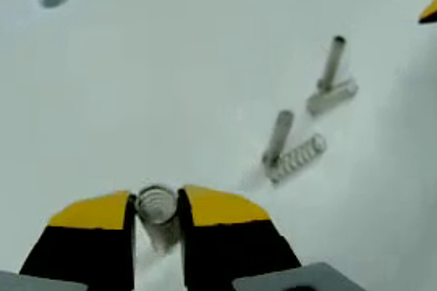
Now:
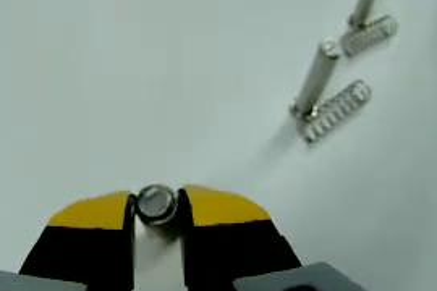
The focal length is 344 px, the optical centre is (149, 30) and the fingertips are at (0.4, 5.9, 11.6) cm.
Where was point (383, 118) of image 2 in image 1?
[339, 166]
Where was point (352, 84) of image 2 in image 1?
[312, 137]
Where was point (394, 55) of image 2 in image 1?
[353, 113]
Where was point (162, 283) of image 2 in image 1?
[163, 283]
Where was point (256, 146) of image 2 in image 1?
[233, 184]
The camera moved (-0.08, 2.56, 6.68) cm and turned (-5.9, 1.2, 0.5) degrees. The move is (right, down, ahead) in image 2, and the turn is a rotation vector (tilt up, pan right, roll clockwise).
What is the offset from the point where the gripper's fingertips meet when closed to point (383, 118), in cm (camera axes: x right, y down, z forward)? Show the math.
Match in image 1: (339, 166)
Lens distortion: too large to triangulate
Estimated depth: about 17.1 cm
Right of the camera: about 14.3 cm
Down from the camera: about 5.4 cm
From the fingertips = (right, down, depth) - fingertips = (14.3, 5.4, 17.1) - (0.4, 5.9, 11.6) = (13.9, -0.5, 5.5) cm
Between the fingers? no
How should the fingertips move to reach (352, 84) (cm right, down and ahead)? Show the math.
Match in image 1: (312, 137)
Lens distortion: too large to triangulate
Estimated depth: about 18.4 cm
Right of the camera: about 12.5 cm
Down from the camera: about 3.4 cm
From the fingertips = (right, down, depth) - fingertips = (12.5, 3.4, 18.4) - (0.4, 5.9, 11.6) = (12.1, -2.5, 6.8) cm
Between the fingers? no
